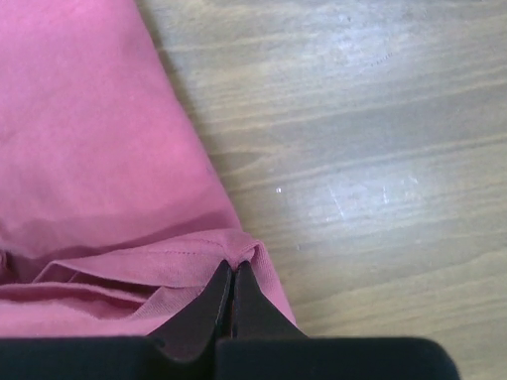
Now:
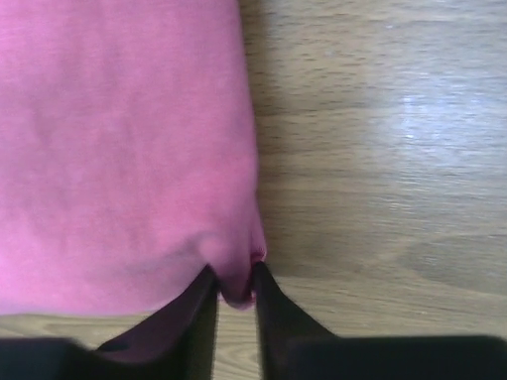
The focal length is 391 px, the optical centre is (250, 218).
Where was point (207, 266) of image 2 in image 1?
on the gripper
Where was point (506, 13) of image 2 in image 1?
[403, 243]
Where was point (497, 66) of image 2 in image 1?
[407, 262]
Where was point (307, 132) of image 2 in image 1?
[326, 307]
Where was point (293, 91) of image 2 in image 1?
[316, 291]
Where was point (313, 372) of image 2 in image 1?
on the gripper
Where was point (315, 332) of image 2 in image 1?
on the gripper
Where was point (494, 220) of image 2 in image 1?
[430, 326]
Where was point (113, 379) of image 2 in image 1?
on the gripper
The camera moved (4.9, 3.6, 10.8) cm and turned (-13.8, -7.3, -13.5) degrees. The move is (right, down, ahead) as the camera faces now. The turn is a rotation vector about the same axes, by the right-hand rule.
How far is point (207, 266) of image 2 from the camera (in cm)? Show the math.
Same point in image 1: it moves with the camera, so can't triangulate
Depth by eye ≈ 13.9 cm
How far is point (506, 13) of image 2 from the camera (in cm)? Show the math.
Same point in image 1: (403, 243)
Lens distortion: small
With the camera's turn undone = (403, 243) rotated by (13.8, 7.3, 13.5) degrees = (464, 191)
Parallax in y = 191 - 13 = 178 px
Pixels from centre = 191 - 218 = -27 px
Depth = (focal length × move down - pixels from centre × move ahead) / parallax = (391 × 3.6 - (-27) × 10.8) / 178 = (1407.6 - (-291.6)) / 178 = 1699.2 / 178 = 9.5 cm
